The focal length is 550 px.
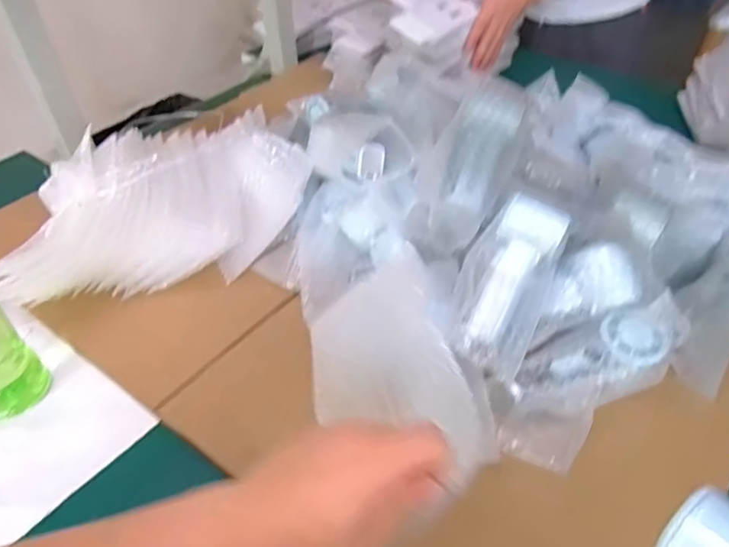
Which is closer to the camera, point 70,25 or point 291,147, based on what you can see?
point 291,147

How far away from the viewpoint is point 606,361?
0.472 meters

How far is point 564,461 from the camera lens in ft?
1.485

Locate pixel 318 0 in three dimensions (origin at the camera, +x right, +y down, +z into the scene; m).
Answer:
(-0.092, -0.545, 1.099)

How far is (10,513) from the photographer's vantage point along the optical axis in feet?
1.520

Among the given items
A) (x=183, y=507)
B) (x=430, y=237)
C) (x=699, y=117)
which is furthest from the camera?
(x=699, y=117)

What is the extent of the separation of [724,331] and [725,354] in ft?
0.072

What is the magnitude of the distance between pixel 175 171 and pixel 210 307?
0.177 m

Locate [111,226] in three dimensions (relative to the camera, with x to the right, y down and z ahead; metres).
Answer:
(-0.274, -0.051, 0.599)

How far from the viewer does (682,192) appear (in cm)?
65.1

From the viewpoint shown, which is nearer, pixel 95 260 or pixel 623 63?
pixel 95 260

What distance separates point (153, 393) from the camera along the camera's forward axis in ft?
1.729

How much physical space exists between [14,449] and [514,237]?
1.649 ft

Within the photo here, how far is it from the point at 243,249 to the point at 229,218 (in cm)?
4.2

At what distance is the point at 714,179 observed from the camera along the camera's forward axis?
0.661m

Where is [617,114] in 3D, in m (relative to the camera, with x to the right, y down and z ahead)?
(0.356, -0.223, 0.772)

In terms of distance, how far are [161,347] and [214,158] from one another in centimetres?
24.5

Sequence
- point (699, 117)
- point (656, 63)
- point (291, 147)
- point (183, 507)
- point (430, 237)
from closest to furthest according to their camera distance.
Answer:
point (183, 507), point (430, 237), point (291, 147), point (699, 117), point (656, 63)

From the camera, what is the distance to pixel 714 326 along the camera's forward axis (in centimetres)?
53.7

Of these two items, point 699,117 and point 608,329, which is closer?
point 608,329

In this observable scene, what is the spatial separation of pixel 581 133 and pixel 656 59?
0.467 metres

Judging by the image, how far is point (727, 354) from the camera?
20.71 inches

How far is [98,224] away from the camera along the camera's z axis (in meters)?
0.593
